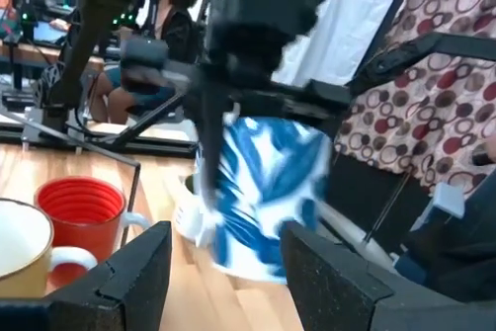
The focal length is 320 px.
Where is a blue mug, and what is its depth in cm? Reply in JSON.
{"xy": [277, 151], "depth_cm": 21.5}
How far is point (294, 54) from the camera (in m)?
2.627
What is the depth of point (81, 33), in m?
0.517
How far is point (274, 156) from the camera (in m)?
0.215
